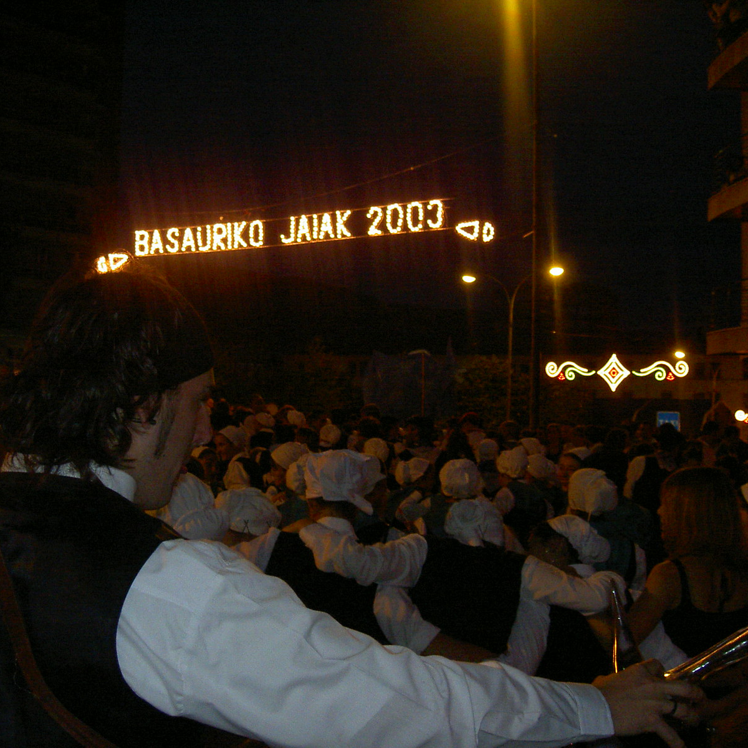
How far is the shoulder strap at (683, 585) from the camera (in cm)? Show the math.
Opposite edges: (678, 559), (685, 604)
True size ≈ 11.6 cm
Size in the image = √((685 - 678)² + (604 - 559)²) = 46 px
Focal length ≈ 1120 px
Depth = focal length · true size / size in the image = 1120 · 11.6 / 46 = 282.4 cm
